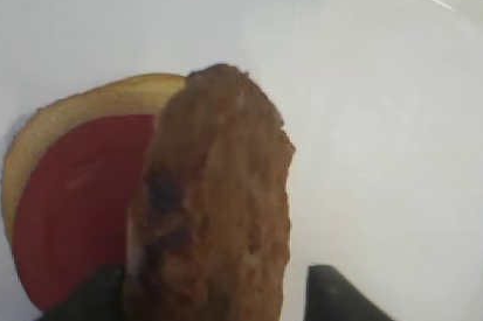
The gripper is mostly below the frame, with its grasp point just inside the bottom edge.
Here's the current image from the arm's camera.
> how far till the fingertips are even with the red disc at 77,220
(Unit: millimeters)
Roughly 63 millimeters.
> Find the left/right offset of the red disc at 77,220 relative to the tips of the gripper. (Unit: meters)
0.045 meters left, approximately.
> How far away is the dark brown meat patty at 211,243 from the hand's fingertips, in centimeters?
That's about 2.2 centimeters.
